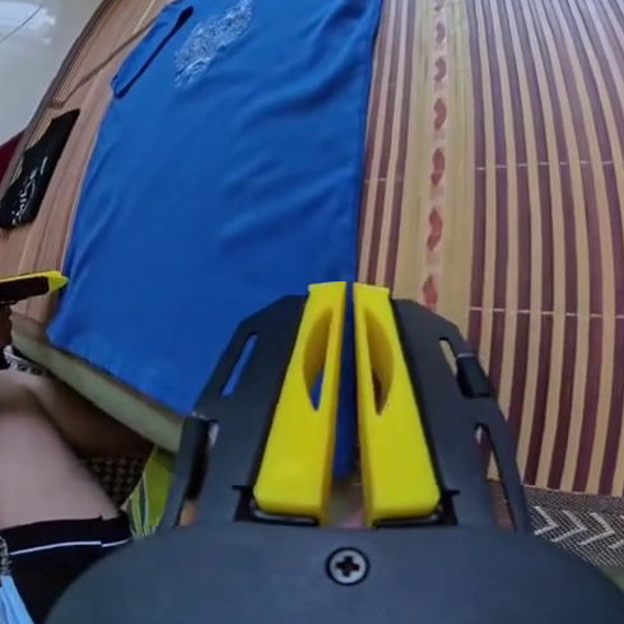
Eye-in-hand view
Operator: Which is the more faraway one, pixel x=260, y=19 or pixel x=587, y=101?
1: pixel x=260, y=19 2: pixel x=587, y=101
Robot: 1
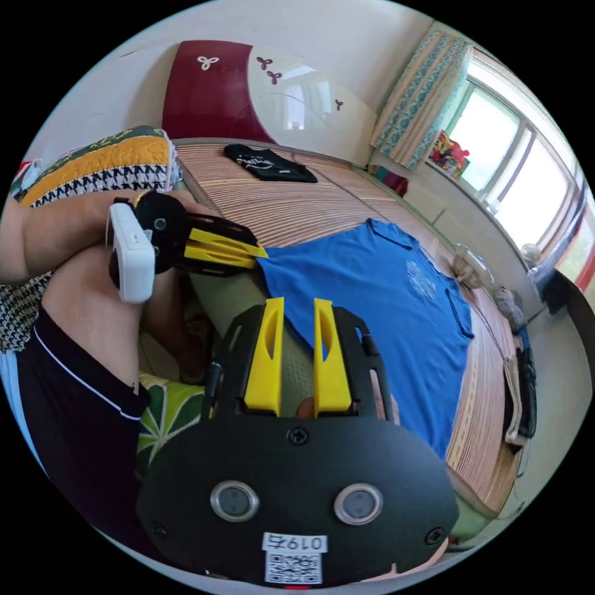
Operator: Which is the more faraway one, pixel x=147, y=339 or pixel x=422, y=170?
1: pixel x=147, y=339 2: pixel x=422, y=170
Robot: 2
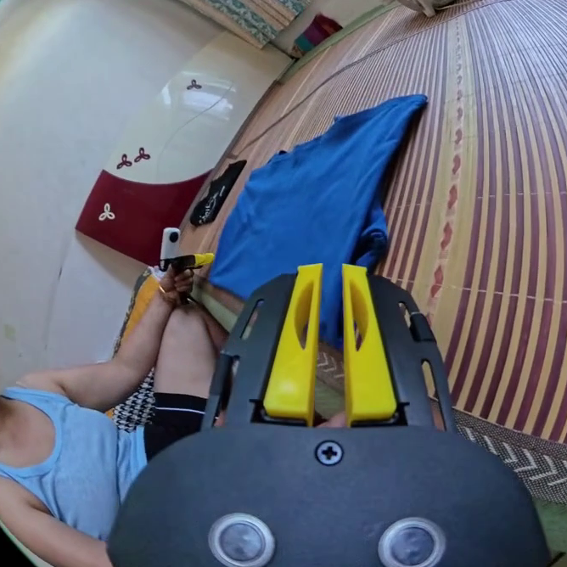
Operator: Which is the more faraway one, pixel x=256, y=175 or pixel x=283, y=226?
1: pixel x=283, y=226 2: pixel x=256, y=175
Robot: 2
